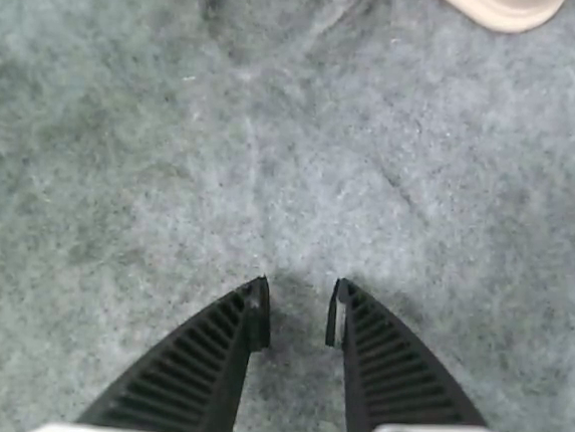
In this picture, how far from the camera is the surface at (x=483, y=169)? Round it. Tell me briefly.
The surface at (x=483, y=169) has a depth from the camera of 13 cm.
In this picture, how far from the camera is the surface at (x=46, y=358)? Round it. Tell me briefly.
The surface at (x=46, y=358) has a depth from the camera of 12 cm.
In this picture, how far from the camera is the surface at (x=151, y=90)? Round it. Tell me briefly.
The surface at (x=151, y=90) has a depth from the camera of 13 cm.
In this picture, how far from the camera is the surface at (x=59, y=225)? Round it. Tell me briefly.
The surface at (x=59, y=225) has a depth from the camera of 13 cm.
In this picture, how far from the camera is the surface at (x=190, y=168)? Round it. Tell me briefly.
The surface at (x=190, y=168) has a depth from the camera of 13 cm.
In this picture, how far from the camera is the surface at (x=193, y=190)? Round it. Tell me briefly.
The surface at (x=193, y=190) has a depth from the camera of 13 cm.
